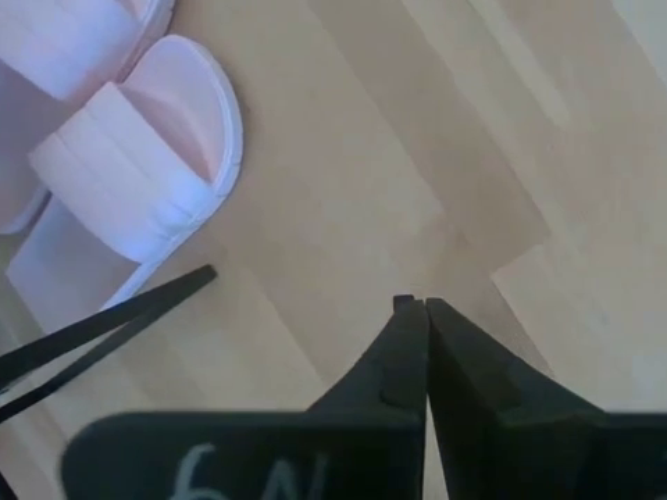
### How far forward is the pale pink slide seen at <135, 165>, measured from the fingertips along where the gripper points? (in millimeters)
183

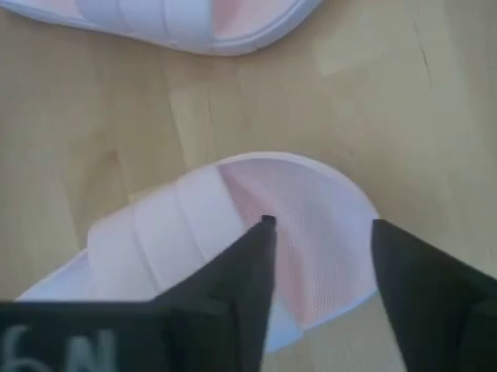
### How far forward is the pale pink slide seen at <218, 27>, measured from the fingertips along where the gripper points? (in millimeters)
94

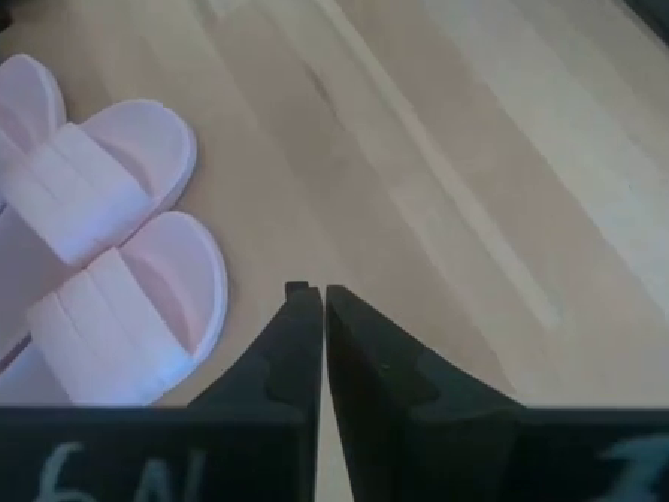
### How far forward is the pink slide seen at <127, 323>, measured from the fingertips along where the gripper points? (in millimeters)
171

